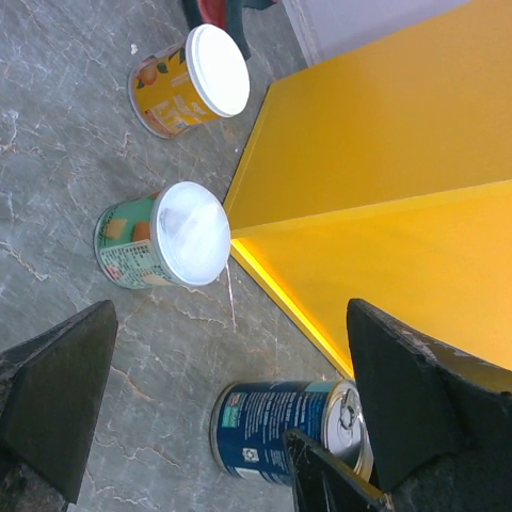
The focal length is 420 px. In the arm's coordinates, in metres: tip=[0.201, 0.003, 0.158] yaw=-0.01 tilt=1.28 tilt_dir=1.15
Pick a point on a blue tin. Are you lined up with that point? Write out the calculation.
Blue tin: at (252, 415)
Where the gripper would land if lowered straight down: (17, 322)
Error right in the image ≈ 0.177 m
Error up in the image ≈ -0.072 m
Image right, in the arm's axes = (cos(yaw), sin(yaw)) = (cos(-0.01), sin(-0.01)) = (1.000, -0.010)
Image up, in the arm's axes = (-sin(yaw), cos(yaw)) = (0.010, 1.000)
Move = error right × image right + error up × image up = 0.177 × (1.000, -0.010) + (-0.072) × (0.010, 1.000) = (0.176, -0.074) m
New position = tip + move = (0.201, 0.003) + (0.176, -0.074) = (0.377, -0.071) m
Length of the move = √(0.176² + (-0.074)²) = 0.191 m
Lined up (within 0.02 m)? 0.191 ≥ 0.02, so no
